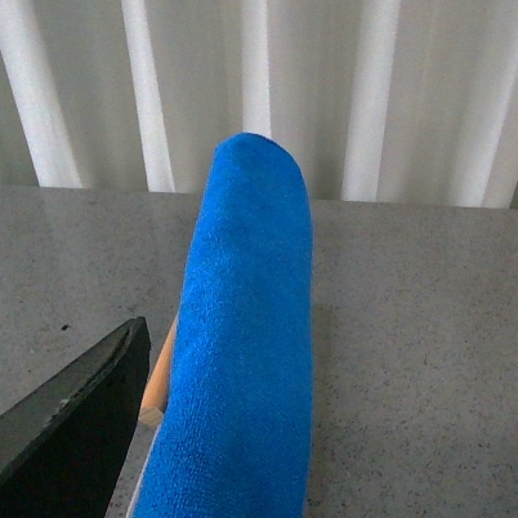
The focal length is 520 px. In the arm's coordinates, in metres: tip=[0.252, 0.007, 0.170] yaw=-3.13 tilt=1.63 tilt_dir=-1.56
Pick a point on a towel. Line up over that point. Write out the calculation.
Towel: at (244, 340)
Where the gripper would land: below the image
Offset right in the image ~ -0.040 m
Offset up in the image ~ 0.144 m
Image right, in the arm's axes = (cos(yaw), sin(yaw)) = (cos(-3.13), sin(-3.13)) = (-1.000, -0.012)
Image up, in the arm's axes = (-sin(yaw), cos(yaw)) = (0.012, -1.000)
Move = offset right * image right + offset up * image up = -0.040 * (-1.000, -0.012) + 0.144 * (0.012, -1.000) = (0.042, -0.144) m
Goal = tip + move = (0.252, 0.007) + (0.042, -0.144) = (0.294, -0.137) m
Length of the move = sqrt(0.042**2 + (-0.144)**2) = 0.150 m
Lined up before moving (within 0.02 m)? 0.150 >= 0.02, so no
